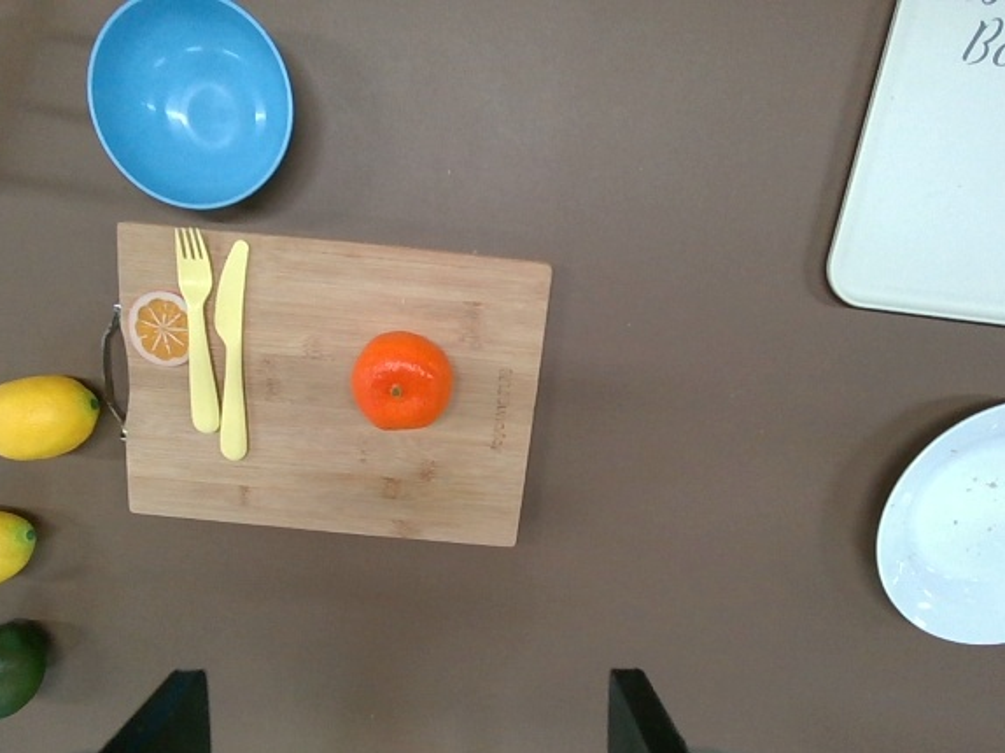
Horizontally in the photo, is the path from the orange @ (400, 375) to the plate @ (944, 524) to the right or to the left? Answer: Right
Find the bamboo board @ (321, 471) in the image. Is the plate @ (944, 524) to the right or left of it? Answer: Right
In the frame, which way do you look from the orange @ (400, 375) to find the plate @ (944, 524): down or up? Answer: Down
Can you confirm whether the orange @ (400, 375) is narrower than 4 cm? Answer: Nope
